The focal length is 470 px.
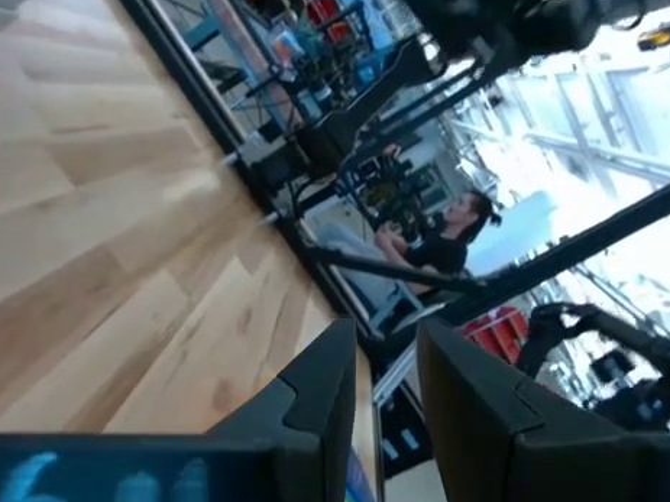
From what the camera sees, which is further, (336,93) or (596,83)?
(596,83)

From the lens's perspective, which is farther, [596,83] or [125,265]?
[596,83]

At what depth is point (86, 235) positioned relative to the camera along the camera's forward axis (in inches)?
13.46

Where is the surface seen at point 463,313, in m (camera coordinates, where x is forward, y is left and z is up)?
(0.797, -0.221, -0.107)

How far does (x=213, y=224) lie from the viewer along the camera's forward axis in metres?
0.550

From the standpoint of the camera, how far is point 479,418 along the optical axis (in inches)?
2.66

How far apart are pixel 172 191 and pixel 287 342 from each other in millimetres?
213

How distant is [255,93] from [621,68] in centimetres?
302.5

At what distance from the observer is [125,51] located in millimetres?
588

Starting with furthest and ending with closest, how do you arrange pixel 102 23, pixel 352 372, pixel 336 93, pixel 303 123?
pixel 336 93, pixel 303 123, pixel 102 23, pixel 352 372

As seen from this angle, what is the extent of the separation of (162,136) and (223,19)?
1.362 m

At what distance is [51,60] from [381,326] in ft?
2.116

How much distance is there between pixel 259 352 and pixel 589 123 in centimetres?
438.6

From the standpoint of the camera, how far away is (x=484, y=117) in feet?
14.233

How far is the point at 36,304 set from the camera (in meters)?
0.272

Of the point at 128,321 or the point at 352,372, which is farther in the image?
the point at 128,321

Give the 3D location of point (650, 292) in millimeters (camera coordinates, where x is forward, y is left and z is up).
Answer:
(3931, -2726, -363)

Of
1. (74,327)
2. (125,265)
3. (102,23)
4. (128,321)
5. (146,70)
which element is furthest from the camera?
(146,70)

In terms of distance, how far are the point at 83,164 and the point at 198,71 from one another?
0.450 meters

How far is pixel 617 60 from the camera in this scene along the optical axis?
3.417 metres

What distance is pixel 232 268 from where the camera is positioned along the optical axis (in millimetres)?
531

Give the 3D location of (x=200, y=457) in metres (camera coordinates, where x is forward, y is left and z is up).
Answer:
(0.036, 0.010, -0.016)

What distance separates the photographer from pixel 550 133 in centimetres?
420.7
